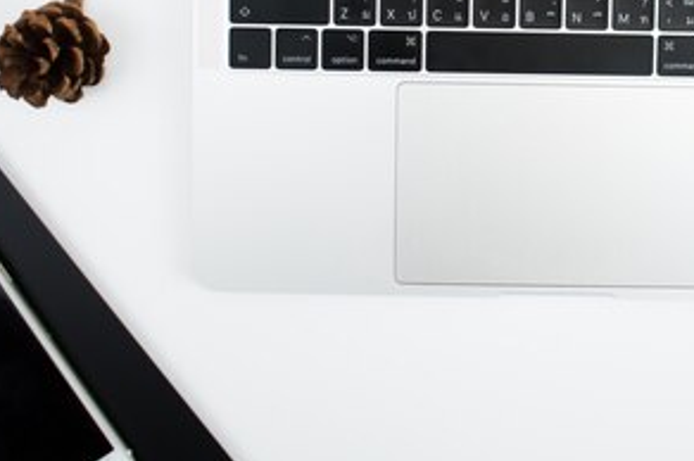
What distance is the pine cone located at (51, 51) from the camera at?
The depth is 57.7 cm.
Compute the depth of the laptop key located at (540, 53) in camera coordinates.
Approximately 57.9 cm.
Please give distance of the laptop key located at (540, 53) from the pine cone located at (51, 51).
Around 19.1 cm, point to point.
